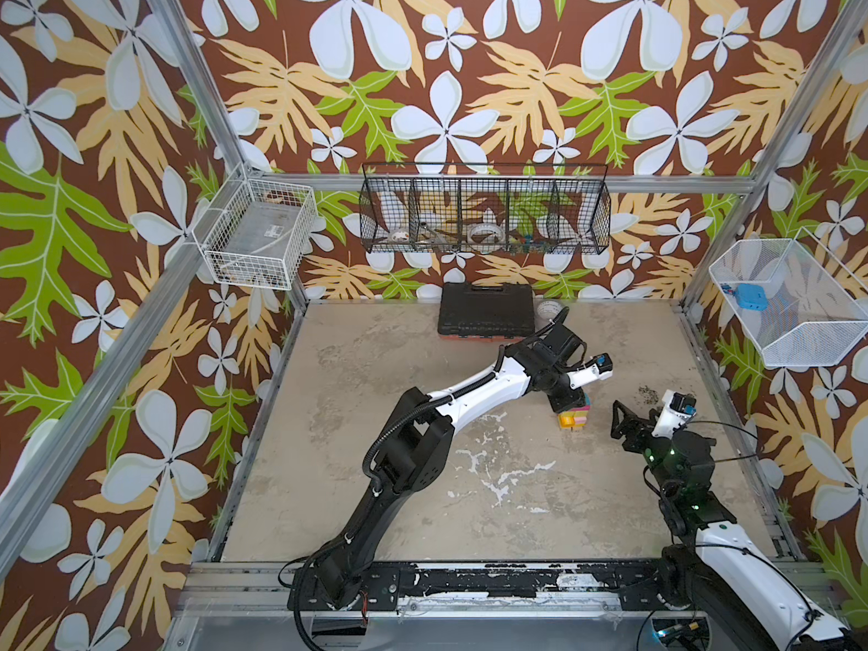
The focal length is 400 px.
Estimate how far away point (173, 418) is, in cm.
73.9
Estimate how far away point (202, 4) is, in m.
0.708
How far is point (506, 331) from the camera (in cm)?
109.1
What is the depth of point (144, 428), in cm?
66.0
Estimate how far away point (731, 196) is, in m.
0.998
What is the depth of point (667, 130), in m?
0.864
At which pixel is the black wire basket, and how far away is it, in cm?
(415, 207), 98.8 cm
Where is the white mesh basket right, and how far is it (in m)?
(799, 307), 0.829 m
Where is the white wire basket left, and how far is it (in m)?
(256, 232), 0.877 m
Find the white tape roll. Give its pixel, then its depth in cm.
(483, 233), 100.8 cm
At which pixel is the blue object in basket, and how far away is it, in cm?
(752, 297), 87.4 cm
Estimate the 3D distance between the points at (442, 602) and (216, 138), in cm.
103.5
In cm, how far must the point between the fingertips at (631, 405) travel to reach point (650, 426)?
10.3
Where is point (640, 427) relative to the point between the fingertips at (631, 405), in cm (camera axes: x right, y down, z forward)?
-2.4, 2.6, -10.2
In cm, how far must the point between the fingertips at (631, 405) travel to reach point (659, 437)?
11.0
